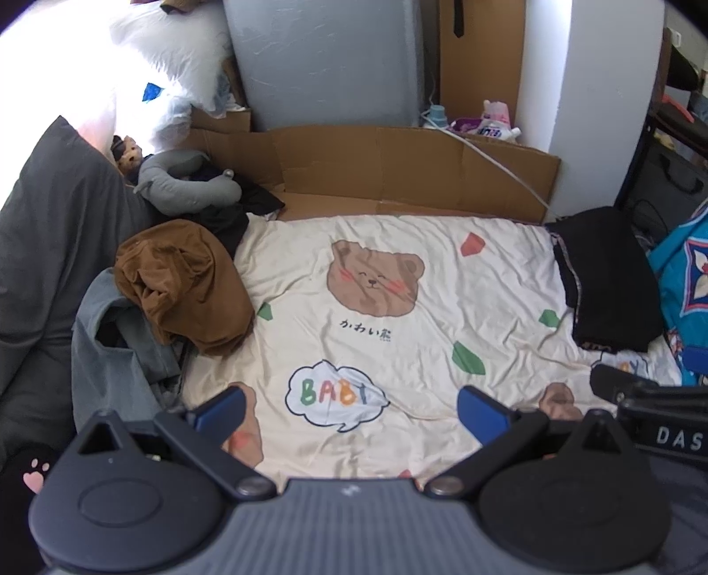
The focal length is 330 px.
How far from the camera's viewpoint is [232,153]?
2.595ft

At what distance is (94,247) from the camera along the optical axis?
0.537m

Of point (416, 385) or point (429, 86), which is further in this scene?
point (429, 86)

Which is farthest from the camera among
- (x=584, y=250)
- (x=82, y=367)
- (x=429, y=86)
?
(x=429, y=86)

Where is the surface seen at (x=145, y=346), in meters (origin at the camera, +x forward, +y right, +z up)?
(0.495, -0.371, -0.075)

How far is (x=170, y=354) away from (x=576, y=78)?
972mm

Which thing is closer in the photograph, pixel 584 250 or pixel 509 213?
pixel 584 250

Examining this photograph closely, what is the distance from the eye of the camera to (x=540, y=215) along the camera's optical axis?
0.697 m

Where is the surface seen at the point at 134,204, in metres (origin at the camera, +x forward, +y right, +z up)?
(0.626, -0.522, 0.241)

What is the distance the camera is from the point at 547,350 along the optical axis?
508mm

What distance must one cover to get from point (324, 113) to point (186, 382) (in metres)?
0.708

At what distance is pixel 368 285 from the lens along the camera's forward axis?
648 mm

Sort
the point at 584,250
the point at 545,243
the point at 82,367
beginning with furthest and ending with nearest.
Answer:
1. the point at 545,243
2. the point at 584,250
3. the point at 82,367

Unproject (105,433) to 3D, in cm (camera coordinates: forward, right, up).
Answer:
(7.1, -7.4, -3.9)

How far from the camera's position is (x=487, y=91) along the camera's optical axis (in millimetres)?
754

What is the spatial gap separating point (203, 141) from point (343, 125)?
39.8cm

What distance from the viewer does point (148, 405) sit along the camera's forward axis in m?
0.453

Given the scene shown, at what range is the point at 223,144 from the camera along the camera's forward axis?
2.519 ft

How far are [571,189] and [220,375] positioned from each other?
87.9cm

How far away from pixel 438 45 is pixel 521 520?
104.7cm

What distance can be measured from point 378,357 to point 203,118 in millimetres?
764

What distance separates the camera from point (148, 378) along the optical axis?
48.6 centimetres

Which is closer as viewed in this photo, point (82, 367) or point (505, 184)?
point (82, 367)
